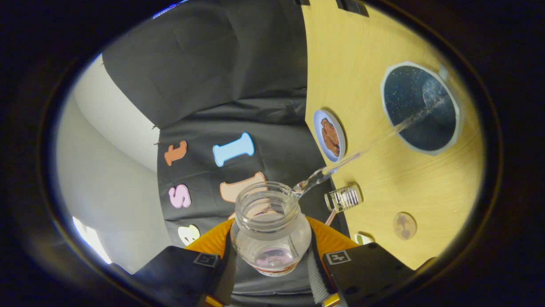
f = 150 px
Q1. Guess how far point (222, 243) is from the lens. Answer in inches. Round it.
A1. Somewhere near 3 inches.

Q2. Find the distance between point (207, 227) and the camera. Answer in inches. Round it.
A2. Maybe 29 inches.

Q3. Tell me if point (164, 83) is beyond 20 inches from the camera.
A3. Yes.

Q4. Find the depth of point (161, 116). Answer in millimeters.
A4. About 1089 millimeters.

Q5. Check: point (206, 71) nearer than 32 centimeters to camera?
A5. No.

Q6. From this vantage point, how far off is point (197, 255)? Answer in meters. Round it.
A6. Roughly 0.06 meters.

